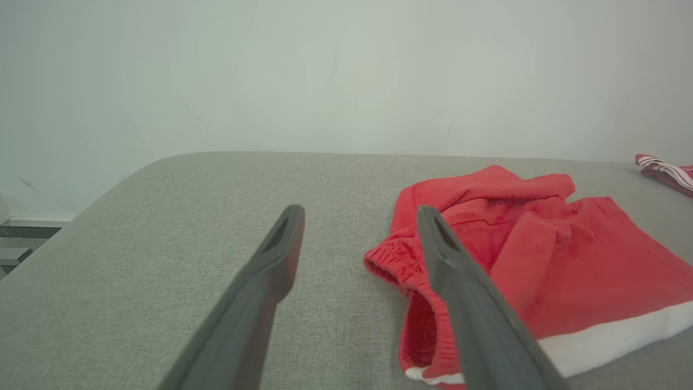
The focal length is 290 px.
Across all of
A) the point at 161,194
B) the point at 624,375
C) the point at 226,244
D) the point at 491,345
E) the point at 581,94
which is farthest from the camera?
the point at 581,94

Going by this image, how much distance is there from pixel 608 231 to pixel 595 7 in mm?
555

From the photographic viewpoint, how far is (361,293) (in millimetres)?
228

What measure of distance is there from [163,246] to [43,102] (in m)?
0.661

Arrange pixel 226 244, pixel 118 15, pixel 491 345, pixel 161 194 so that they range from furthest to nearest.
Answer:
pixel 118 15, pixel 161 194, pixel 226 244, pixel 491 345

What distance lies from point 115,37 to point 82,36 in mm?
69

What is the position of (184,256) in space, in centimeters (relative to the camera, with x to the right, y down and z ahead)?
(-15.1, 5.8, 26.2)

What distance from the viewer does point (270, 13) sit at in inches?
21.66

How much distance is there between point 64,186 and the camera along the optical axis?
2.318 ft

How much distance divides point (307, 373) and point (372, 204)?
193 mm

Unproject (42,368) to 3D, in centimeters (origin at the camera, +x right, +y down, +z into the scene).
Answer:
(-20.7, 11.8, 17.5)

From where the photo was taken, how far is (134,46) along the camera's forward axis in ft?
1.865

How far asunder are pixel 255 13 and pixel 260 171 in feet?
1.145

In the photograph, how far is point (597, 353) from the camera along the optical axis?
0.621 ft

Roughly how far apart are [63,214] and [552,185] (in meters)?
1.095

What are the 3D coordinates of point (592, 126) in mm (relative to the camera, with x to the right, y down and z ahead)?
(604, -168, 670)

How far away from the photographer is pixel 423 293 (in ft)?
0.569

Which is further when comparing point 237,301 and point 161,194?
point 161,194

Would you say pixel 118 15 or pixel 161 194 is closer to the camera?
pixel 161 194

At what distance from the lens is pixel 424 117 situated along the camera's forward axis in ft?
2.135

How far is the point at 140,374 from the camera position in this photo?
6.90 inches

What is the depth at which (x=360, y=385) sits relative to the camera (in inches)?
6.87

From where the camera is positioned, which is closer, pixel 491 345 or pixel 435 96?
pixel 491 345
